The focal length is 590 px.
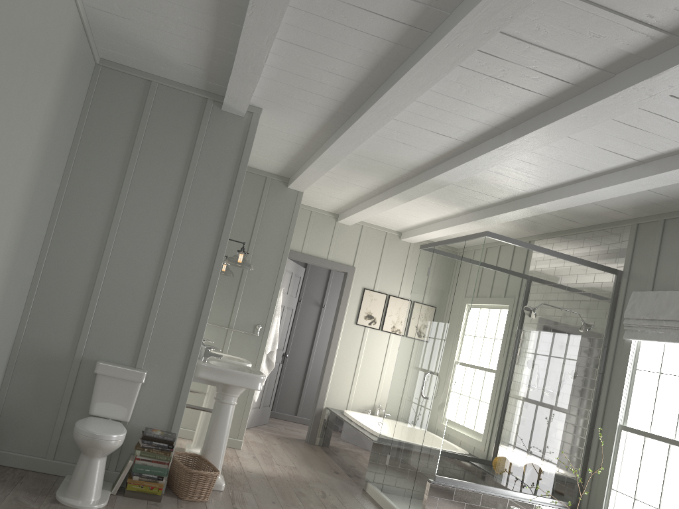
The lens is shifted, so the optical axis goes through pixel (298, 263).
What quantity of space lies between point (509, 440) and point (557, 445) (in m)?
0.41

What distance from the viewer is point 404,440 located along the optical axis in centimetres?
494

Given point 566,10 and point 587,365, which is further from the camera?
point 587,365

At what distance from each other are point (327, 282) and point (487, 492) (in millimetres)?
4552

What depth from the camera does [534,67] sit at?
2820mm

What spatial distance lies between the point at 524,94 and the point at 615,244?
235cm

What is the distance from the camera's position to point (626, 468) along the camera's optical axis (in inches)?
164

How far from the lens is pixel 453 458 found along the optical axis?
4.32m

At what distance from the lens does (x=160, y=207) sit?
4073mm

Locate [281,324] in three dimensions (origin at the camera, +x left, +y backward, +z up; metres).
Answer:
(0.22, -7.42, -0.77)

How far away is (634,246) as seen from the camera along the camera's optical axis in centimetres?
462

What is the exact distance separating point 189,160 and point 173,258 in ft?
2.31

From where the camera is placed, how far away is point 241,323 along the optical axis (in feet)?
19.4

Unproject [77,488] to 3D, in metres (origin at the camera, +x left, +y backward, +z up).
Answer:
(1.30, -3.45, -1.32)

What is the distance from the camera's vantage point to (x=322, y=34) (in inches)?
118

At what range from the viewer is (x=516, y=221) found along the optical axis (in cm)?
561

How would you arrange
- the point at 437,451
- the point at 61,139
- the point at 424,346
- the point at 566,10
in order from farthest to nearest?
the point at 424,346, the point at 437,451, the point at 61,139, the point at 566,10

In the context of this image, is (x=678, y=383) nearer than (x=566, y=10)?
No

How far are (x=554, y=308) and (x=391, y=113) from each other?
2176mm

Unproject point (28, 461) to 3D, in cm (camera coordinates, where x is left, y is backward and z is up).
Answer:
(175, -379, -128)

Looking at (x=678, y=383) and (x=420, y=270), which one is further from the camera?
(x=420, y=270)

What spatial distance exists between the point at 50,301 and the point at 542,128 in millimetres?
3219

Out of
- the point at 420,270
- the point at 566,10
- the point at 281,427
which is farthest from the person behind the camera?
the point at 281,427
